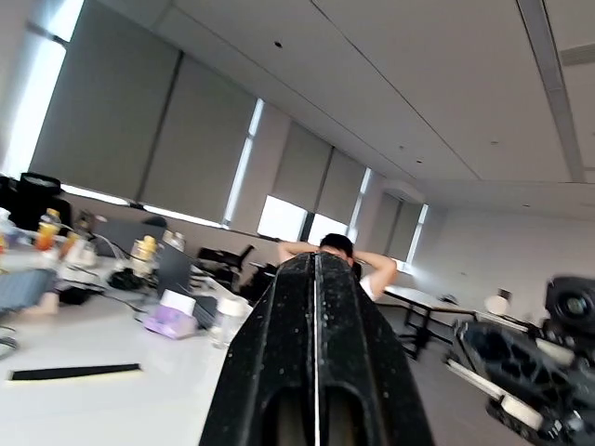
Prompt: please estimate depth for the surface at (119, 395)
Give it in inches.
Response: Approximately 21.5 in

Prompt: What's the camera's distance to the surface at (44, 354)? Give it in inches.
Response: Approximately 23.5 in

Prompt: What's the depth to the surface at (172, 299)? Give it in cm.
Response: Approximately 86.8 cm

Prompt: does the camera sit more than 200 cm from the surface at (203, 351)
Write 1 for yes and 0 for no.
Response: 0

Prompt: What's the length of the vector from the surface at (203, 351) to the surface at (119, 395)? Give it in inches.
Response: Approximately 10.4 in

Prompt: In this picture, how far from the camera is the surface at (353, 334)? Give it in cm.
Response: Approximately 5.9 cm

